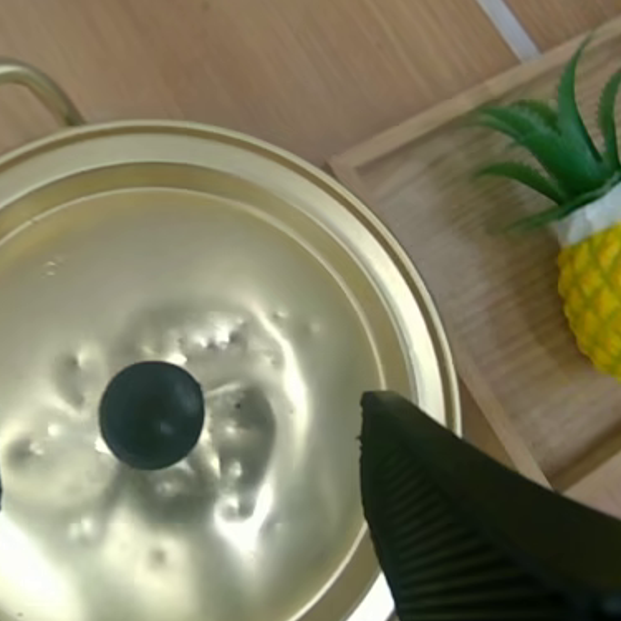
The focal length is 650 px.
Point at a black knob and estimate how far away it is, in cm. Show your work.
Pixel: (153, 401)
Edges: (152, 361), (152, 469)
Size in the image = 469 − 361 = 108 px
Real size ≈ 2.6 cm
Distance from the camera = focal length × real size / size in the image = 650 × 2.6 / 108 = 15.6 cm
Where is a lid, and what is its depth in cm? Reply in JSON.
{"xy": [105, 250], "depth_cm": 18.8}
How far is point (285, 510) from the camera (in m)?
0.174
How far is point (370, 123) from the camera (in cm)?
29.1
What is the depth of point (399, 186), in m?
0.276
